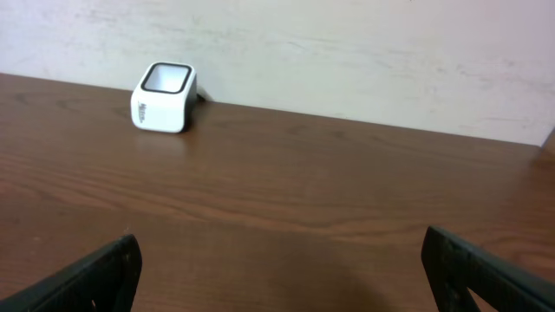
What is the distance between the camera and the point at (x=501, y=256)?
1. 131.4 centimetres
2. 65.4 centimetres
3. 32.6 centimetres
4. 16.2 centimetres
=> 3
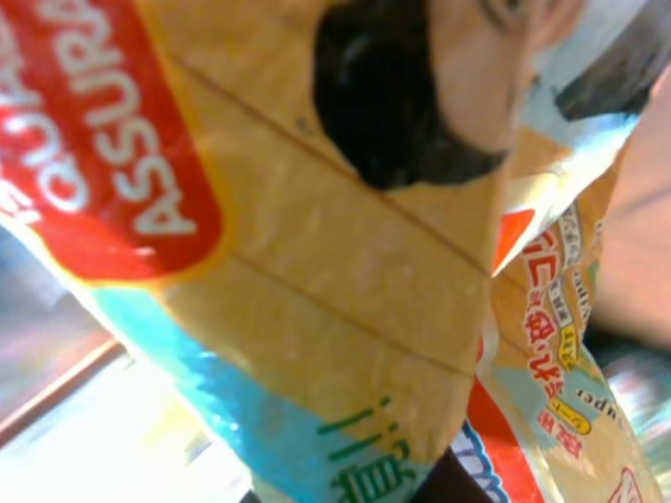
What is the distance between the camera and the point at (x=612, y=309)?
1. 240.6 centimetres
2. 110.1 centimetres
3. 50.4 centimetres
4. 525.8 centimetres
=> 3
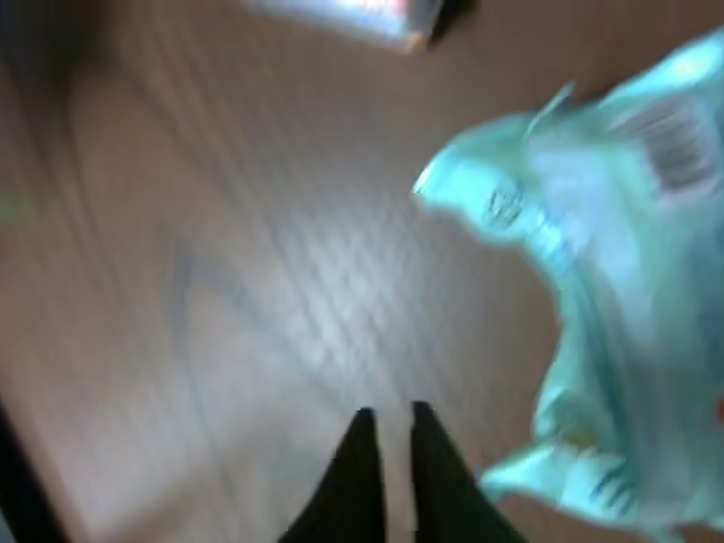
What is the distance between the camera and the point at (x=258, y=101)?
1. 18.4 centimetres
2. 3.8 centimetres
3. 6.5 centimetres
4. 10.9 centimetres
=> 1
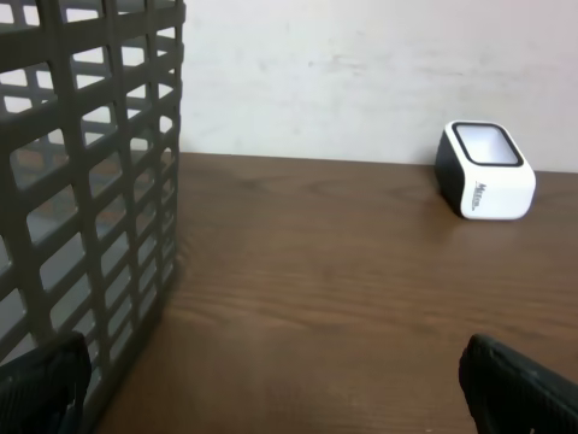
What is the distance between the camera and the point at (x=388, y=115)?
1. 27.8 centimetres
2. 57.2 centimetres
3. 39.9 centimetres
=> 2
